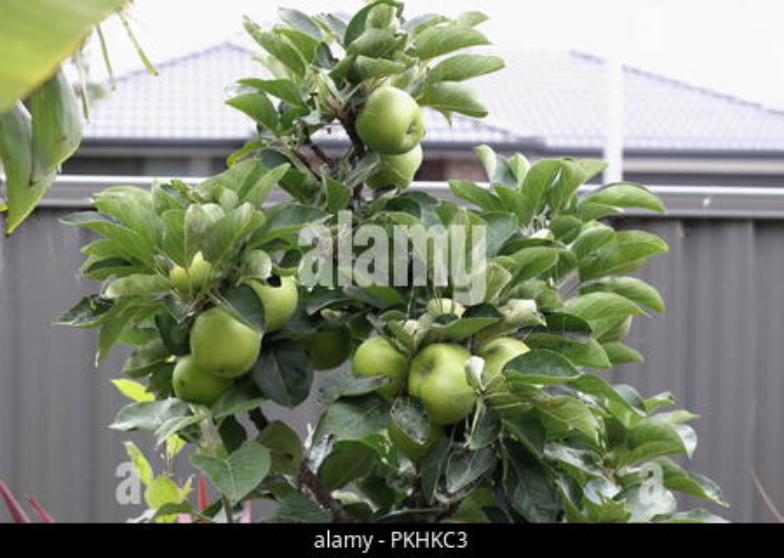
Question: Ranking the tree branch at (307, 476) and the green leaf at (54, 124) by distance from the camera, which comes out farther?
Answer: The tree branch.

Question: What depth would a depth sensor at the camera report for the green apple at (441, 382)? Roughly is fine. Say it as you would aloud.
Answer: Five feet.

